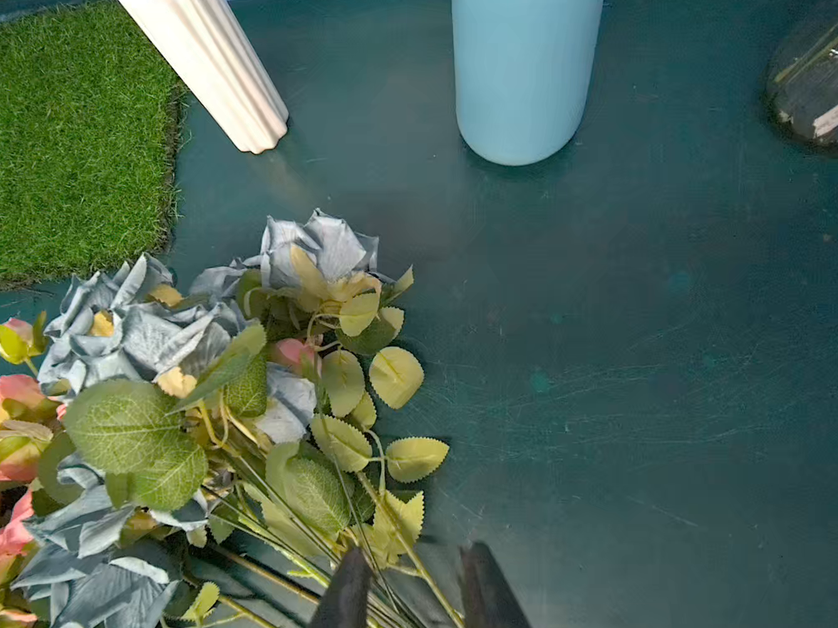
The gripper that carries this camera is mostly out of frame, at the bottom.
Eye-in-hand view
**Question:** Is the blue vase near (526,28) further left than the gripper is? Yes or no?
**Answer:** no

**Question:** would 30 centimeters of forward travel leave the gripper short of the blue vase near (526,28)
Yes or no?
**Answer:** no

